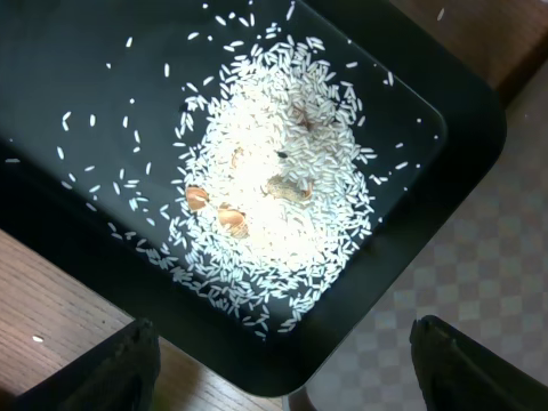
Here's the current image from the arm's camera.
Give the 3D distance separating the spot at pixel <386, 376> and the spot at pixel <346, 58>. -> around 7.4 in
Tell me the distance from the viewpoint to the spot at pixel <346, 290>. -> around 8.1 in
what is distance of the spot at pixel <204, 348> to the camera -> around 7.6 in
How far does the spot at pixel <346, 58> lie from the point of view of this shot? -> around 7.6 in
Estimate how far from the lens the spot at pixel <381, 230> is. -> around 8.2 in
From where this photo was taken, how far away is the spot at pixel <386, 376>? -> around 8.9 in
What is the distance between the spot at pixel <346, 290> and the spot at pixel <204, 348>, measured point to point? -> around 3.2 in
